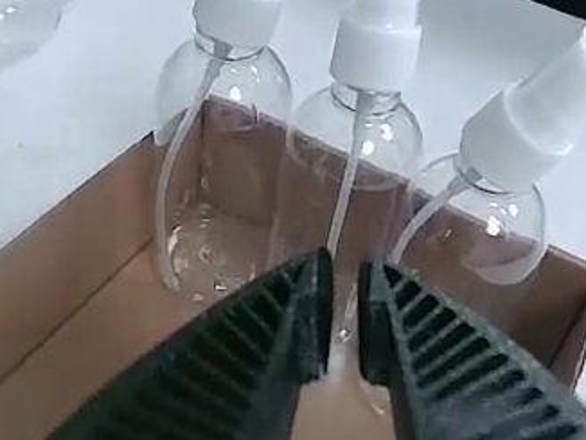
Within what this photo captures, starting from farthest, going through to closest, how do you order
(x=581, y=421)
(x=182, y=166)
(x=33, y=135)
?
(x=33, y=135), (x=182, y=166), (x=581, y=421)

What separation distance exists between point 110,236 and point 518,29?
267 millimetres

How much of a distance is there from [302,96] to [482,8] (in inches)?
5.49

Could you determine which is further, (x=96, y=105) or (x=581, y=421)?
(x=96, y=105)

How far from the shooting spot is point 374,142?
22.7 cm

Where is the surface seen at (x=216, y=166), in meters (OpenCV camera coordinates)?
(-0.024, -0.017, 0.265)

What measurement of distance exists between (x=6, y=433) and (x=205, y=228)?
86 millimetres

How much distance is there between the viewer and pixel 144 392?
0.10 m

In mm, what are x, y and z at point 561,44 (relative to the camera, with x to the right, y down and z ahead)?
(149, -98, 431)

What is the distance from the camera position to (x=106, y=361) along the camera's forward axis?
276 mm

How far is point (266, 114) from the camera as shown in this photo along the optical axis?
240 millimetres

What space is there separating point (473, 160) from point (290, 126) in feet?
0.21

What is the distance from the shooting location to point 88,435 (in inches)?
3.77

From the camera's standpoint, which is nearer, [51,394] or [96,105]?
[51,394]

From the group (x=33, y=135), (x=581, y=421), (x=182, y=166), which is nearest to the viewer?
(x=581, y=421)

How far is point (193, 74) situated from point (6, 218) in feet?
0.38

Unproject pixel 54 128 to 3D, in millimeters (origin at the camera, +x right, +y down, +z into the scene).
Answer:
(-99, -39, 352)

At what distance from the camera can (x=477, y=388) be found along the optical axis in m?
0.10

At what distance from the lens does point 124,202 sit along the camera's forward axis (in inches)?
11.04

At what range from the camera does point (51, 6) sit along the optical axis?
413 millimetres

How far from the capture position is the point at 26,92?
36.7 cm

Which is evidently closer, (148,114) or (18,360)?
(18,360)

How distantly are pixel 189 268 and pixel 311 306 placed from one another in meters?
0.17
